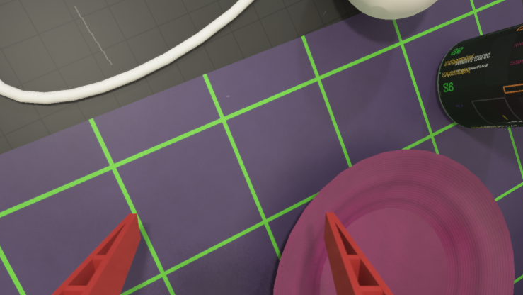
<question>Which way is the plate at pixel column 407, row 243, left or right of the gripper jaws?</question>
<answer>right</answer>
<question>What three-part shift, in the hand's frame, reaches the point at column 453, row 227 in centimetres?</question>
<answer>right by 12.6 cm / down by 4.6 cm / forward by 7.1 cm</answer>
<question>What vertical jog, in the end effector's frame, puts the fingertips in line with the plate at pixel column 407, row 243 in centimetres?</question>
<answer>down by 5.2 cm</answer>
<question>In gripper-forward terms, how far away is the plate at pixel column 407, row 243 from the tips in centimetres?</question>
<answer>approx. 6.3 cm</answer>
